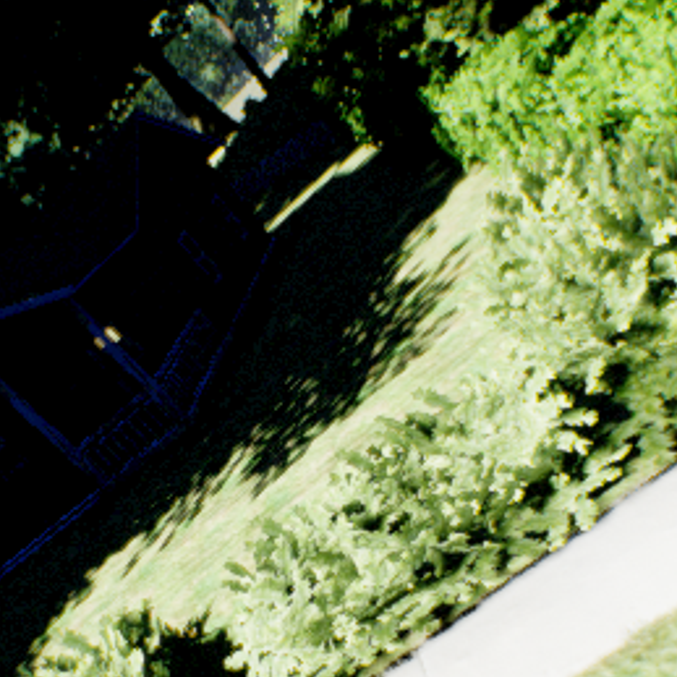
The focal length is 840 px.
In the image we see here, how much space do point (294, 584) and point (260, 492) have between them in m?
4.91

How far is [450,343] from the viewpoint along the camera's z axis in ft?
34.7

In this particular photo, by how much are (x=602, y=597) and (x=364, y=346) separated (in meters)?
8.37

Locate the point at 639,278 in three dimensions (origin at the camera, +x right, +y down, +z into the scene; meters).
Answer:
(2.00, -0.32, 5.91)

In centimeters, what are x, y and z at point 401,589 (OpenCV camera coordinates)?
(44, 181, 574)

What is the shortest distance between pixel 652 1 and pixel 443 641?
6141 mm

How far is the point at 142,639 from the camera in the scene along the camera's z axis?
6918 mm

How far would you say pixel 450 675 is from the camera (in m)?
5.21

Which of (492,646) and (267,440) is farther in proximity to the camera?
(267,440)

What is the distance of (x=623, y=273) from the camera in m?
6.02

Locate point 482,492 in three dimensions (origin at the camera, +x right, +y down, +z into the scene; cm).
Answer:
(100, 112, 578)

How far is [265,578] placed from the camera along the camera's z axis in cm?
601

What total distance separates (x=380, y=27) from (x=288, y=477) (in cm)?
1282

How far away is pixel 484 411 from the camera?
19.5 ft

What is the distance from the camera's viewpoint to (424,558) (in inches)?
222

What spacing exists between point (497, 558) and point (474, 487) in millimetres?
569

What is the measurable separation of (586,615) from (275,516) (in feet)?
18.2

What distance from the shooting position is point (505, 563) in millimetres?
6024

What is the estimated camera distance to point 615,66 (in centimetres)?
818
